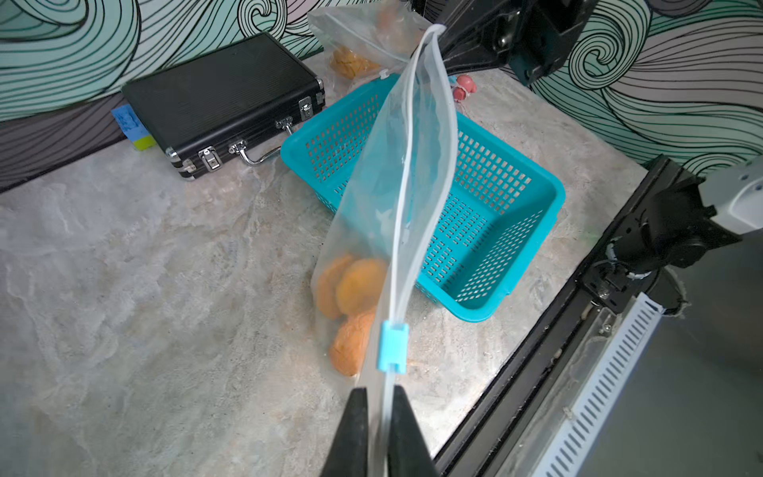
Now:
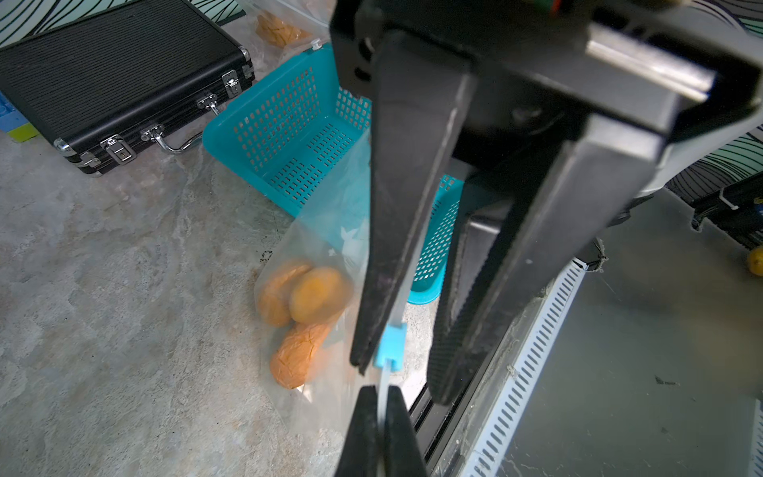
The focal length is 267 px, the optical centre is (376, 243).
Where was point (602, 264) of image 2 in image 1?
[683, 309]
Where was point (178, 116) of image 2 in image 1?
[259, 134]
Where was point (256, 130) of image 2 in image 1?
[324, 147]
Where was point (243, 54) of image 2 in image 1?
[318, 83]
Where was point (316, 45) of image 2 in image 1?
[384, 75]
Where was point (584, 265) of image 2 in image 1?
[660, 308]
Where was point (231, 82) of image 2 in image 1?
[306, 107]
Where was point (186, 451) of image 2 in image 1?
[234, 434]
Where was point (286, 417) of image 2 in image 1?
[326, 419]
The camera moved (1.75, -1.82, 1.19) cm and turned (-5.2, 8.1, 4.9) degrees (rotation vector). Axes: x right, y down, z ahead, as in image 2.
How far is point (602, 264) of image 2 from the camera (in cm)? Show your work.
Match in image 1: (683, 309)
Lens distortion: small
With the camera's turn undone = (683, 309) rotated by (5.2, -8.1, -4.9) degrees = (607, 256)
Parallax in y = 256 − 264 = -8 px, too small to triangulate
Depth by eye ≈ 49.2 cm
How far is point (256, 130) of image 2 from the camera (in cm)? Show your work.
Match in image 1: (324, 147)
Lens distortion: small
With the camera's turn undone = (324, 147) rotated by (5.2, -8.1, -4.9) degrees = (271, 121)
Parallax in x = 271 − 256 = 15 px
Pixels from centre = 271 − 376 = -105 px
Depth = (focal length × move right − pixels from centre × move ahead) / parallax = (267 × 1.75 − (-105) × 1.19) / 15 = (467.25 − (-124.95)) / 15 = 592.2 / 15 = 39.5 cm
